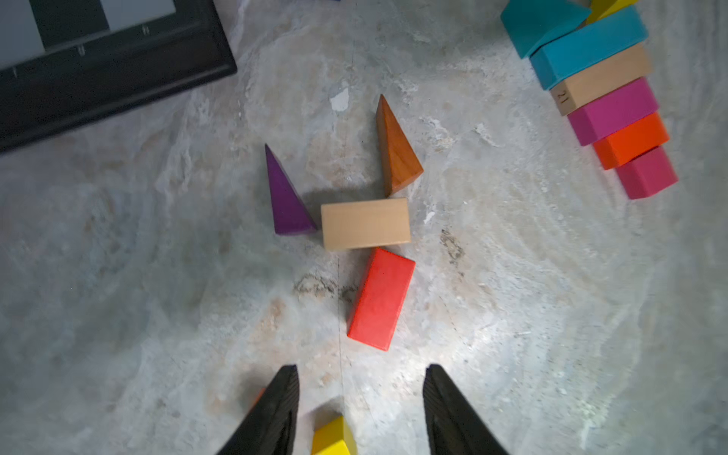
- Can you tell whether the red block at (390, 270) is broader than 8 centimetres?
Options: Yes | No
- No
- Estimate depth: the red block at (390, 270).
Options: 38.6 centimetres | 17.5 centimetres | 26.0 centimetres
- 17.5 centimetres
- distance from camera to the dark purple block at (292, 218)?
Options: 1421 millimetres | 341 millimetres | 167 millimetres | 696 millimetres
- 167 millimetres
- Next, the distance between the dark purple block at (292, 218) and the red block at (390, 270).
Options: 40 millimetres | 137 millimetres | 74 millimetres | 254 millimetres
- 74 millimetres
